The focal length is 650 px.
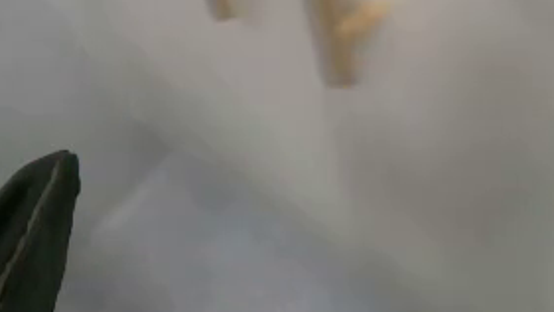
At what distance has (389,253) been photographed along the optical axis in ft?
1.910

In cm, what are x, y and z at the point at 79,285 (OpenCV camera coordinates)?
(-30.5, 19.9, 97.0)

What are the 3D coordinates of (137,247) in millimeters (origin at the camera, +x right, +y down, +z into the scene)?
(-215, 140, 965)

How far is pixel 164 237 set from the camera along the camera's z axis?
956 mm

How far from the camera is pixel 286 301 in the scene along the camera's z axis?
2.795 feet

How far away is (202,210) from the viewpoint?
0.956 meters

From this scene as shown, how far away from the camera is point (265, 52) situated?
1.449 ft

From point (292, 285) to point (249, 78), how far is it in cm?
43.1

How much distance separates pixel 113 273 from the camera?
0.959m

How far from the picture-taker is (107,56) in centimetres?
79.4

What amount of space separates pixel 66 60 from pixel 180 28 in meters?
0.322

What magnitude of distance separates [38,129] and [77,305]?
0.964 ft

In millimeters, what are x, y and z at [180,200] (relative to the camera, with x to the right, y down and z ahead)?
(-150, 69, 977)

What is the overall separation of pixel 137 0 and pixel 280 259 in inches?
17.52

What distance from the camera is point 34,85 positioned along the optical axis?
30.84 inches

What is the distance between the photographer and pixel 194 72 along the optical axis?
1.956 ft
